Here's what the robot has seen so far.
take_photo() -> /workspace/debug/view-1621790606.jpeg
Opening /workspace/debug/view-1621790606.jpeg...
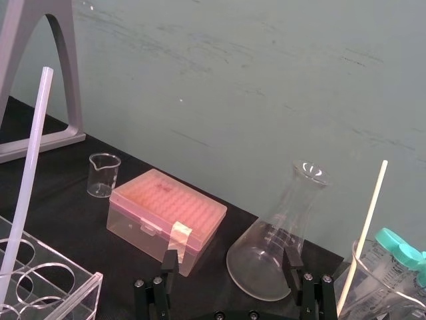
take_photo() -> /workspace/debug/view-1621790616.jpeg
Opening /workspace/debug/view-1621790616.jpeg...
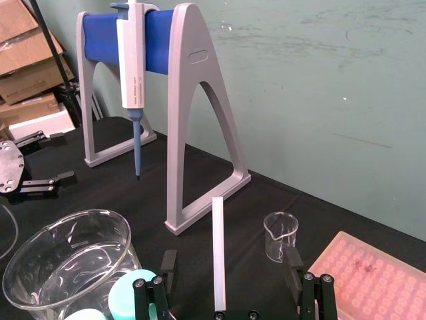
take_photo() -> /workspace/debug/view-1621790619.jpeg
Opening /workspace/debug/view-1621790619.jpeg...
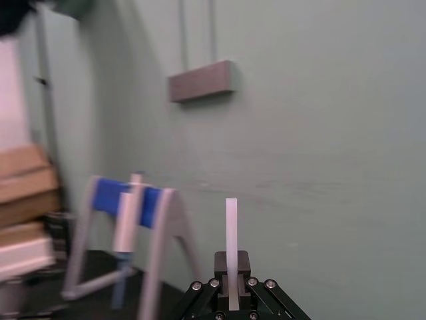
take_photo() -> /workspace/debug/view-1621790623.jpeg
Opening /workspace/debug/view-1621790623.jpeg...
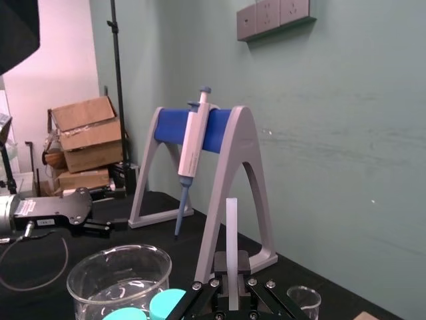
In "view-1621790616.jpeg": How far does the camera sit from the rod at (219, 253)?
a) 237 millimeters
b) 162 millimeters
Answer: b
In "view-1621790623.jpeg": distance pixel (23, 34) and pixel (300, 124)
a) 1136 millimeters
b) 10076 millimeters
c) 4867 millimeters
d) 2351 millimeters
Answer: a
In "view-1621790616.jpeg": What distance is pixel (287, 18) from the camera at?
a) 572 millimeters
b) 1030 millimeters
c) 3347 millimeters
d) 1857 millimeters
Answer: a
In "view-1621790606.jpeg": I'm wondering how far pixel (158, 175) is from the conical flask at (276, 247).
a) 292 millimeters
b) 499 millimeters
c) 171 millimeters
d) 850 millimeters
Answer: c
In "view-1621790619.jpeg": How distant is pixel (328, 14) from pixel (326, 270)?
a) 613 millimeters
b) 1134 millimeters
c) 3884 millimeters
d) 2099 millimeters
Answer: a
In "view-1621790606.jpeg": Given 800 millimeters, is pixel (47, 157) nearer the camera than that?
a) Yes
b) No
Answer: a
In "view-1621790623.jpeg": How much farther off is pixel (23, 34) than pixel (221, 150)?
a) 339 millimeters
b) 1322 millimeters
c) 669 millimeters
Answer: c
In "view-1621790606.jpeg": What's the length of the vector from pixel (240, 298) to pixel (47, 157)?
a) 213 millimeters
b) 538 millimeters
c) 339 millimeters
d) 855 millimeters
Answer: c
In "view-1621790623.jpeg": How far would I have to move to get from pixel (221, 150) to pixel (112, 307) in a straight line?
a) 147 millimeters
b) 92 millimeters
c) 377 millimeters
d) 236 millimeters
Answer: d
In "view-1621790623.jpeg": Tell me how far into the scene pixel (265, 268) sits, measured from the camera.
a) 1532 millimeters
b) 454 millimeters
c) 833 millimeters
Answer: b
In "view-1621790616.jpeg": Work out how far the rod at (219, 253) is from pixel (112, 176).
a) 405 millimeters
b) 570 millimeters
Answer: a
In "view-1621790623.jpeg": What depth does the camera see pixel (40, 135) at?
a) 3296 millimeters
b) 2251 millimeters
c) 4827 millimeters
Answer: b
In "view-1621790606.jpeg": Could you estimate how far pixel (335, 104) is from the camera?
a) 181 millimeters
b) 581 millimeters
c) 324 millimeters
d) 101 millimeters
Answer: b
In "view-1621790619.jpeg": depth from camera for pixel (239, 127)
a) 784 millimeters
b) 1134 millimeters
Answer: a
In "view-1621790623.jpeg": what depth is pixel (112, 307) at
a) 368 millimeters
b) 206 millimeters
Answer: b
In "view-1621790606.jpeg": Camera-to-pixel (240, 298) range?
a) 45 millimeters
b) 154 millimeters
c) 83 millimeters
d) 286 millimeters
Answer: d
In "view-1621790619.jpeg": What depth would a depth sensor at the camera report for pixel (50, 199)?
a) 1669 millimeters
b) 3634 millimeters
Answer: a
